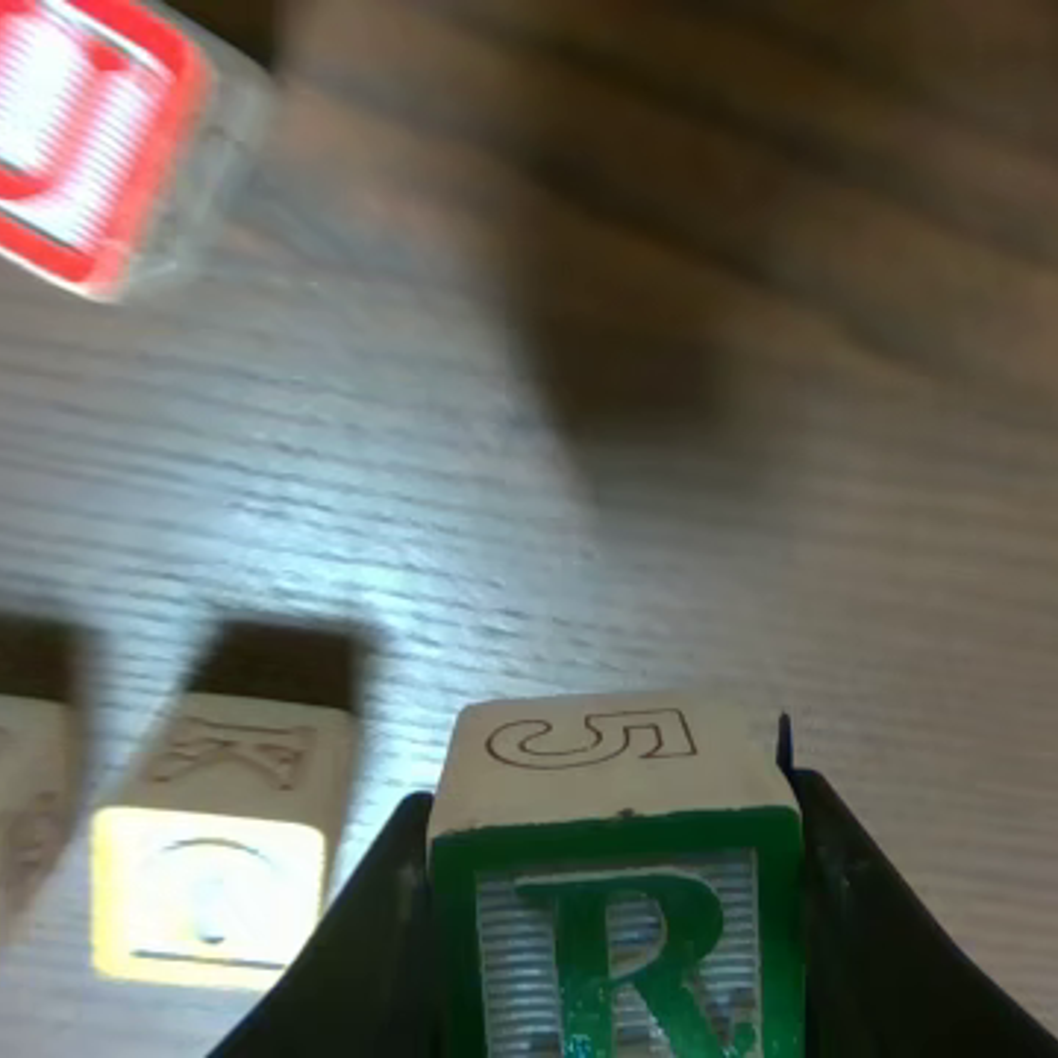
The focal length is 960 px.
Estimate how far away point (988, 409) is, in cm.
14.8
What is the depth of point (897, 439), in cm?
14.8
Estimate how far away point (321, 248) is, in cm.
13.2
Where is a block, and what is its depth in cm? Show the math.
Location: (615, 821)
Opposite edges: (433, 875), (797, 875)
Span in pixels = 797 - 433 = 364 px
Actual span: about 2.8 cm
Distance from the camera = focal length * actual span / span in pixels = 960 * 2.8 / 364 = 7.4 cm
